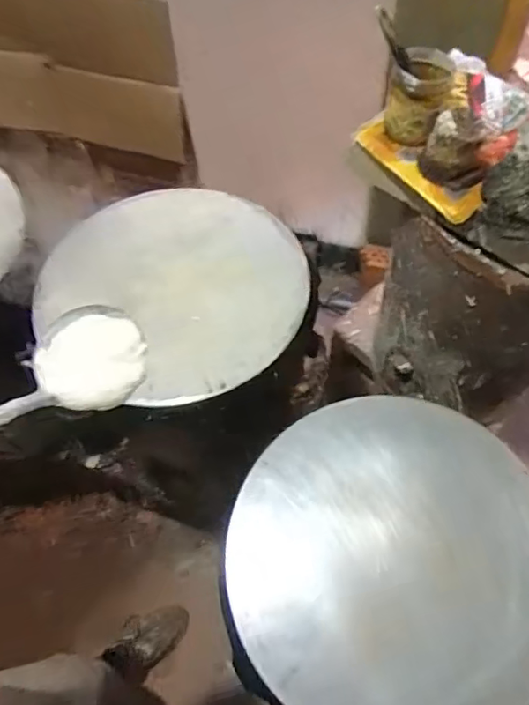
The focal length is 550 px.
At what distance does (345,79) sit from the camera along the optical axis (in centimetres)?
152.7

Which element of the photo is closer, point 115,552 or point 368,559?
point 368,559

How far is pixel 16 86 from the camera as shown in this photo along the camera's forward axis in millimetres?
1587

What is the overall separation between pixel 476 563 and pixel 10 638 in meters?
1.171

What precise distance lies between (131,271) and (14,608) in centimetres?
98.1

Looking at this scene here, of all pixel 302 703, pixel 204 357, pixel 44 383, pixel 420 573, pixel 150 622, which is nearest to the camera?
pixel 44 383

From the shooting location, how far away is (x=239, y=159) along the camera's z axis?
1.851 meters

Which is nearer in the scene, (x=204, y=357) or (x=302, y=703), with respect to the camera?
(x=302, y=703)

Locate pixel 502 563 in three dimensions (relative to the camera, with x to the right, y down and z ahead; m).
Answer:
(0.274, 0.242, 0.597)

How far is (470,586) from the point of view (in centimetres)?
59.3

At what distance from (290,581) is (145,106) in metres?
1.342

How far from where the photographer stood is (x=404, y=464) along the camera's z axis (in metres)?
0.662

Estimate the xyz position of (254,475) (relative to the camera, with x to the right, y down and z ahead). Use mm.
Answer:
(-8, 152, 678)

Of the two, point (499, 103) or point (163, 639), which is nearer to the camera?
point (499, 103)

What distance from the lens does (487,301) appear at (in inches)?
30.73

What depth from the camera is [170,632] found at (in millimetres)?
1286

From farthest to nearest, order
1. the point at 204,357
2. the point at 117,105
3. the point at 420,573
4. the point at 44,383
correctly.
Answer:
the point at 117,105 → the point at 204,357 → the point at 420,573 → the point at 44,383

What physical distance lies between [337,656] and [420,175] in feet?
2.013

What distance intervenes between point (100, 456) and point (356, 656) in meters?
0.765

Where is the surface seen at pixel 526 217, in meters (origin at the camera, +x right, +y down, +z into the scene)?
(0.330, -0.168, 0.655)

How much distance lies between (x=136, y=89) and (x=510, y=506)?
138.4cm

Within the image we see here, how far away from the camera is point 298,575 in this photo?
0.622m

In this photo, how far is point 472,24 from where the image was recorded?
1.220 metres
